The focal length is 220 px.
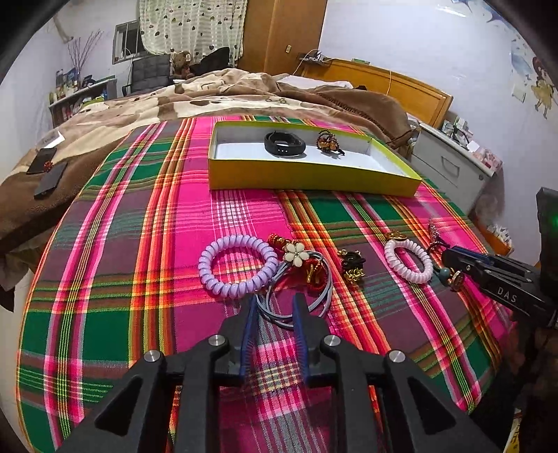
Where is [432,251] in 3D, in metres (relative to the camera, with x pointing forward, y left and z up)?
(0.193, -0.174, -0.008)

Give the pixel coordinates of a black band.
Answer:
(284,144)

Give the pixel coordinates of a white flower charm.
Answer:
(295, 253)

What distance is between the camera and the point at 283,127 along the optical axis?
30.8cm

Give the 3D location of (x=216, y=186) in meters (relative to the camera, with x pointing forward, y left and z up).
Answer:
(0.202, 0.059, 0.057)

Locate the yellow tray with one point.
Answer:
(307, 178)

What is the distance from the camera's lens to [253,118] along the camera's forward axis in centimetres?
41.0

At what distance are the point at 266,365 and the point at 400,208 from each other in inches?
9.41

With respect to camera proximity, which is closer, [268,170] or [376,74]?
[268,170]

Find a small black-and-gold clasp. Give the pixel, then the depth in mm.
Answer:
[352, 267], 149 mm

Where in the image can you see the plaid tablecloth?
[140, 244]

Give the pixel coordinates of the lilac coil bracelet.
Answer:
(237, 265)

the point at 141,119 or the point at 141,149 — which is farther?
the point at 141,119

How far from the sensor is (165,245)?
0.492ft

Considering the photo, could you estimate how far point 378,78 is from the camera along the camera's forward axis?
1.073 metres

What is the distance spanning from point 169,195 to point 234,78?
1.358 metres

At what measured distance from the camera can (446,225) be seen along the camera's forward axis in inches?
9.38

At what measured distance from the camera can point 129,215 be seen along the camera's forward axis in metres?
0.165

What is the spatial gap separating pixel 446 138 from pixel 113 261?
1.103 metres

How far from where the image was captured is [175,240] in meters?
0.155

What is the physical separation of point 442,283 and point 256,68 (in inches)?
92.88

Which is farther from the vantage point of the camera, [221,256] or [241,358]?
[221,256]

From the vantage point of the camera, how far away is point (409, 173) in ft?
0.882
